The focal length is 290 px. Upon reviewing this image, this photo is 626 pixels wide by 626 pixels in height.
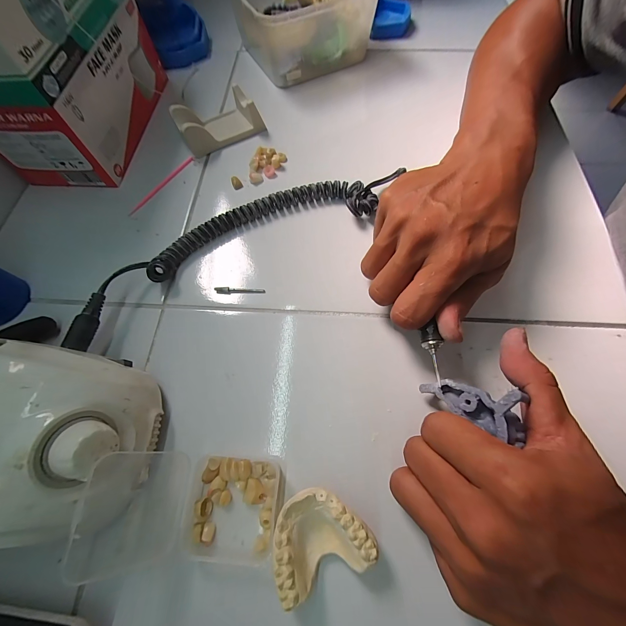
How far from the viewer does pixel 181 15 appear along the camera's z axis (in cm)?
39.8

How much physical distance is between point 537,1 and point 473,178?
0.22m

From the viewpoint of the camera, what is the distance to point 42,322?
0.23 metres

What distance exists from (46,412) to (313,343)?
16.9cm

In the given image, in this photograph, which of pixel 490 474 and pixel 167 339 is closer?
pixel 490 474

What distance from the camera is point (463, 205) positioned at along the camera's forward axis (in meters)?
0.19

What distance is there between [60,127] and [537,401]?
1.334 feet

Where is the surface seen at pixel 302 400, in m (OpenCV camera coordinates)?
(-0.009, 0.068, 0.224)

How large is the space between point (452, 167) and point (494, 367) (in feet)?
0.50

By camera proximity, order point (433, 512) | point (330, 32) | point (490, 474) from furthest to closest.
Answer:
1. point (330, 32)
2. point (433, 512)
3. point (490, 474)

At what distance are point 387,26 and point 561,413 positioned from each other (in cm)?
52.5

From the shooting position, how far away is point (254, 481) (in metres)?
0.19

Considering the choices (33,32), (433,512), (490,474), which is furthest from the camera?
(33,32)

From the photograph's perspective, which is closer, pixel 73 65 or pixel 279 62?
pixel 73 65

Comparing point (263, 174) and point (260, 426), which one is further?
point (263, 174)

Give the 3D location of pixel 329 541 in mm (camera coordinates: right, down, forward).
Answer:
(10, 141, 177)

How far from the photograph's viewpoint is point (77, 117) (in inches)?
9.92

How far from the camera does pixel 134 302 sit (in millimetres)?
254

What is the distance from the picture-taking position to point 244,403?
0.23 meters

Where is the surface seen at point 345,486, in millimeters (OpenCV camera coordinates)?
(22, 117, 193)

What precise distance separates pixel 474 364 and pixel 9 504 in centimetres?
29.1

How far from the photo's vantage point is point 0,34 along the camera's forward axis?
7.28 inches

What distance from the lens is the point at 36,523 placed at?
145 mm
